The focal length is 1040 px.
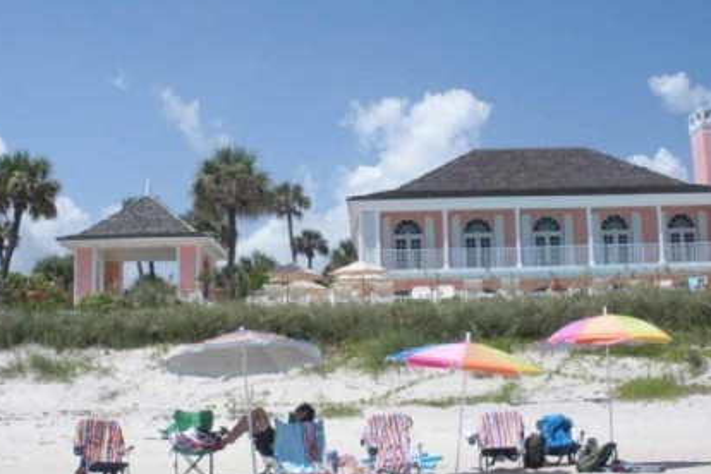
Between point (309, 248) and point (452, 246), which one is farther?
point (309, 248)

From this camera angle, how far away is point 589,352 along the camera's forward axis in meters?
21.7

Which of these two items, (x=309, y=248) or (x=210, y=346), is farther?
(x=309, y=248)

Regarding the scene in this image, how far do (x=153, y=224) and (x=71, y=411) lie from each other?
45.7 feet

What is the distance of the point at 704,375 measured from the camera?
20848mm

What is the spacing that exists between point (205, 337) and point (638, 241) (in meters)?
18.9

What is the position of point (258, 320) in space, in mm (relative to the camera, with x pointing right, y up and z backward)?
(-2110, -1810, -22729)

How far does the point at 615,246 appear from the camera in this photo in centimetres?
3574

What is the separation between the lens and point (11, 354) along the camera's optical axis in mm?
22154

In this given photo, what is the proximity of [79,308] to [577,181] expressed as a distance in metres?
19.3

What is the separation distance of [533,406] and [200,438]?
26.8ft

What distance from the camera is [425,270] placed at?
115 ft

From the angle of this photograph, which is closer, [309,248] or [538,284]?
[538,284]

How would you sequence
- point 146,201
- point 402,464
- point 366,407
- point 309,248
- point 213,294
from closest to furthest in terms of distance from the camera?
1. point 402,464
2. point 366,407
3. point 213,294
4. point 146,201
5. point 309,248

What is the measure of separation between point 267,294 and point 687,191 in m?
17.2

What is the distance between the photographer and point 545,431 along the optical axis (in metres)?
13.3

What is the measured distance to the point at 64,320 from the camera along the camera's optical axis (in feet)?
75.2

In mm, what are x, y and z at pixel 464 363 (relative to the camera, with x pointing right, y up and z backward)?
(1268, -1466, -12170)

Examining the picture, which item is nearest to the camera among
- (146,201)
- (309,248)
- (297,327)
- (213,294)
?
(297,327)

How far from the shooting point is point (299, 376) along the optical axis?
21089 millimetres

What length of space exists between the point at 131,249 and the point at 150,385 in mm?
13203

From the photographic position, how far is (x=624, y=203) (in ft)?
119

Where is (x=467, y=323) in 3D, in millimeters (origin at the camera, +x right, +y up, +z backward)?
(2450, -1887, -22777)
